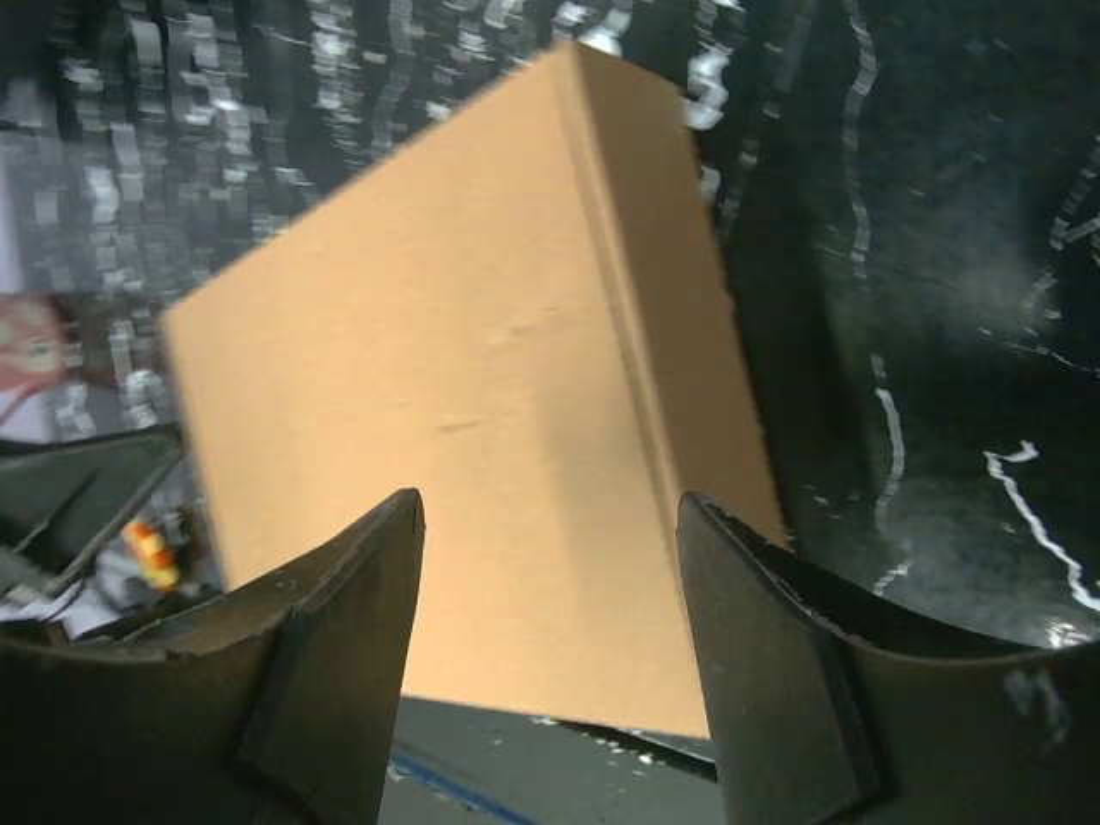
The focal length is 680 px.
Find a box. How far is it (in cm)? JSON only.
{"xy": [490, 330], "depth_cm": 19.6}
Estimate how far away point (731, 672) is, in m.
0.10
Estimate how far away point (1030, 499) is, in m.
0.17
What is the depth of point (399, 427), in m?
0.23
